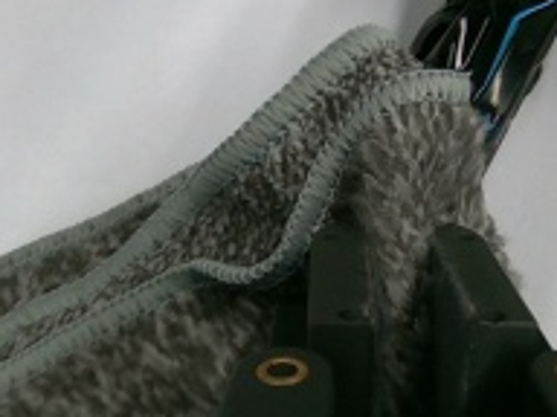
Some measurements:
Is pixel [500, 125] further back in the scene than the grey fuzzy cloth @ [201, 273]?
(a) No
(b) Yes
b

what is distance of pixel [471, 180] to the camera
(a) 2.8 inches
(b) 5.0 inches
b

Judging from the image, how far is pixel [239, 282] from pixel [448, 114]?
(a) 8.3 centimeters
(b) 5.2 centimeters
b

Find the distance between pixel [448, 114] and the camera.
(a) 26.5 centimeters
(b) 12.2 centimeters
b

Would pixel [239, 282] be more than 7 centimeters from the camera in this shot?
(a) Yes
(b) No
a

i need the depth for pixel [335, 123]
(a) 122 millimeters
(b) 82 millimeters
a

